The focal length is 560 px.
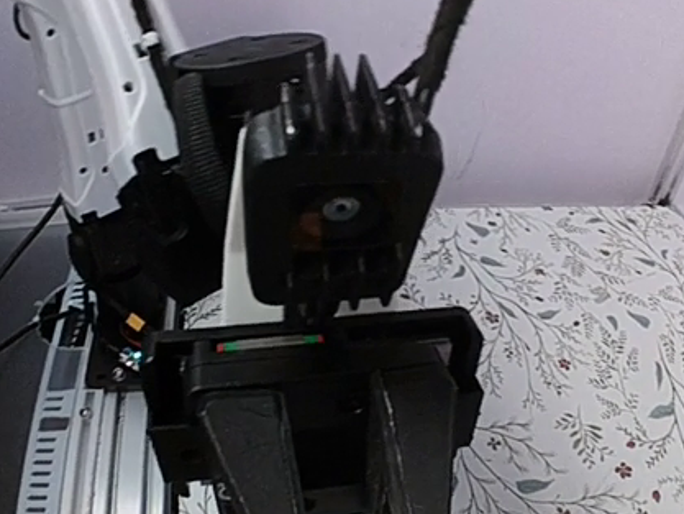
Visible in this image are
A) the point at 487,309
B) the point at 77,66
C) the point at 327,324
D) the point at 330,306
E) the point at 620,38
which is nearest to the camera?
the point at 330,306

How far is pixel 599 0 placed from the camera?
60.6 centimetres

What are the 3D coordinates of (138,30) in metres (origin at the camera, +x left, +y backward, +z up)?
(0.106, -0.261, 0.117)

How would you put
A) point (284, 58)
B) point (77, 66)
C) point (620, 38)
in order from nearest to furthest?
1. point (284, 58)
2. point (77, 66)
3. point (620, 38)

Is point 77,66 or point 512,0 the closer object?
point 77,66

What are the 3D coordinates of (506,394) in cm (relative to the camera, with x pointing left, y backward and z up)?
(-15.1, -49.0, -12.7)

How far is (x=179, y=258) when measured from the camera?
254 millimetres

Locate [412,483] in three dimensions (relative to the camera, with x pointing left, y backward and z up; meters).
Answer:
(-0.016, -0.121, -0.052)

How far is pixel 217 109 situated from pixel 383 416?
11.6 centimetres

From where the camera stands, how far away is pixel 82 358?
0.491 meters

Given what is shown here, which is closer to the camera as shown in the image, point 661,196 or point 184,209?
point 184,209

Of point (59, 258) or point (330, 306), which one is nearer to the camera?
point (330, 306)

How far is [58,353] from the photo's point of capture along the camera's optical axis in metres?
0.493

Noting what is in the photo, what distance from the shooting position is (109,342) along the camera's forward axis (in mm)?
488

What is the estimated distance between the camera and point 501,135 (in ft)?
2.390

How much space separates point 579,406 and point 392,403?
1.380 feet

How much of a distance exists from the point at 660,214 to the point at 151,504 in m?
0.766

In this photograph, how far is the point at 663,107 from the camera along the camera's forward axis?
0.721 meters

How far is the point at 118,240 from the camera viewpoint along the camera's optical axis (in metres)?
0.429

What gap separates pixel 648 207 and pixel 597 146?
123 mm

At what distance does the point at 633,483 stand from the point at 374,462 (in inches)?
15.59

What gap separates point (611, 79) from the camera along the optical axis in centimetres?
68.6

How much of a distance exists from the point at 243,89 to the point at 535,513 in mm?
389
